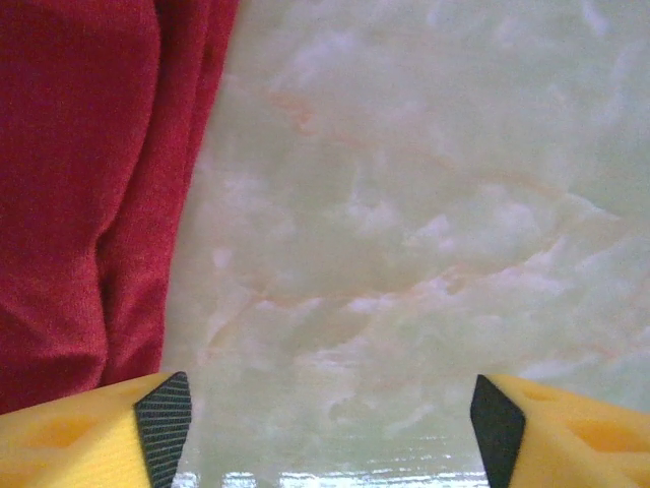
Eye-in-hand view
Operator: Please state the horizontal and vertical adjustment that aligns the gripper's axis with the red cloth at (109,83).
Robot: The offset is 5.7 centimeters to the left and 5.9 centimeters up.
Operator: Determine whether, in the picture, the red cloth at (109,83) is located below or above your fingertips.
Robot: The red cloth at (109,83) appears above the fingertips in the picture.
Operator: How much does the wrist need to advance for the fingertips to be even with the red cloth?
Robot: 3.9 centimeters.
